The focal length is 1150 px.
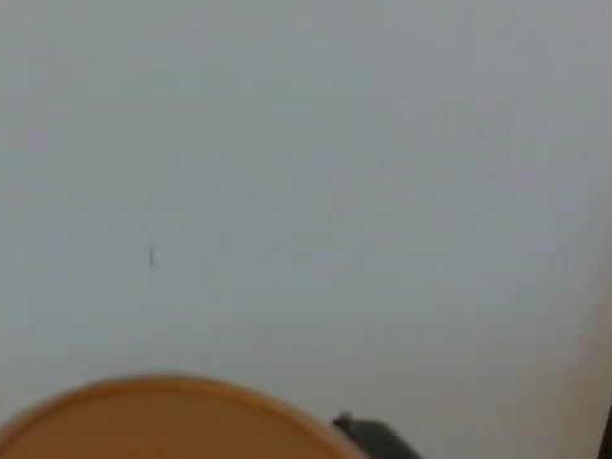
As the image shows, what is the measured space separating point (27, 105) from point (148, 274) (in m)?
0.050

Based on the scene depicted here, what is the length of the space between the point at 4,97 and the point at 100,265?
0.047 m

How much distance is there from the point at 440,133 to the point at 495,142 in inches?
0.48

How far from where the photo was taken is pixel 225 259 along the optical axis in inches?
10.61

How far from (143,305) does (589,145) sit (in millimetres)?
107

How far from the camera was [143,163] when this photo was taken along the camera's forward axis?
25.8 cm

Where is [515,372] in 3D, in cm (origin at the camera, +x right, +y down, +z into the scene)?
(5.0, 3.5, 29.4)

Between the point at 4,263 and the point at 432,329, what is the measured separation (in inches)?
4.08

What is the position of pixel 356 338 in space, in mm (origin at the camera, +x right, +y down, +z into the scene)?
(12, 26, 284)

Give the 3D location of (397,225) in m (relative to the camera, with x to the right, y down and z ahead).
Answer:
(0.021, -0.001, 0.270)

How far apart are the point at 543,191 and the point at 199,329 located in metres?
0.085

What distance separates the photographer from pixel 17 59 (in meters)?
0.245

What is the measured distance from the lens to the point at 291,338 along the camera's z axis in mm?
283

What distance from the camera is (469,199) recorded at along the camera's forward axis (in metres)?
0.268

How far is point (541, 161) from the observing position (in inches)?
10.52

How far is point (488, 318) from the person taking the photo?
28.4 centimetres

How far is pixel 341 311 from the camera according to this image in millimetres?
279

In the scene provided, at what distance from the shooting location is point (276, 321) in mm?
280
